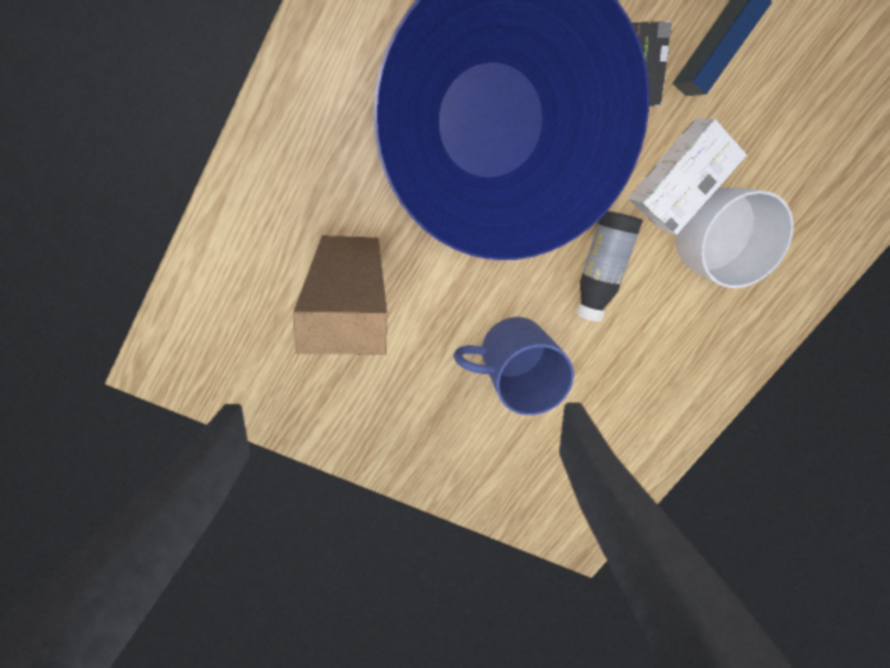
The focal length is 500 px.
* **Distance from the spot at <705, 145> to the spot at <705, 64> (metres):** 0.075 m
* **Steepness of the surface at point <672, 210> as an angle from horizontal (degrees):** 0°
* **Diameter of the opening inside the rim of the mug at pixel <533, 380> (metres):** 0.080 m
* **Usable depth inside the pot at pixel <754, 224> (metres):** 0.053 m
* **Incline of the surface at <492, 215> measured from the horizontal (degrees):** 53°
